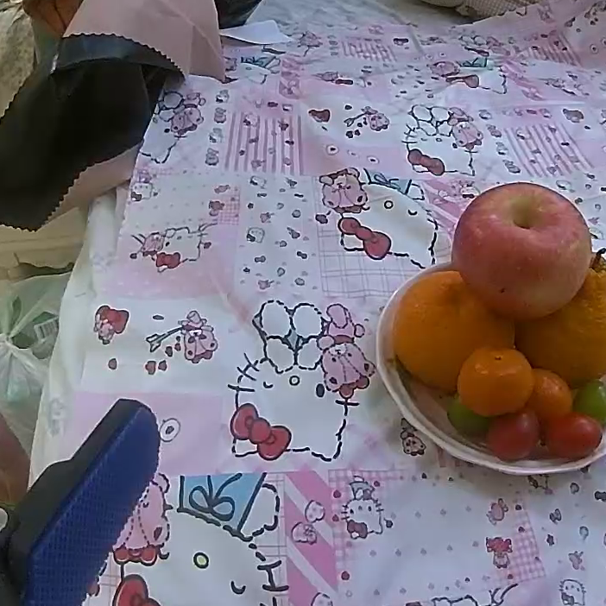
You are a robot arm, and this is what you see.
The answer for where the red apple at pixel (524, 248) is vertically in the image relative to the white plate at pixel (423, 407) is up.
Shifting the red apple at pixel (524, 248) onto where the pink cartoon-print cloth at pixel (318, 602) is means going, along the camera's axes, 110 millimeters to the left, 185 millimeters down and 45 millimeters back.
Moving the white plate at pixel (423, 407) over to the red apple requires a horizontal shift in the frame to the right.
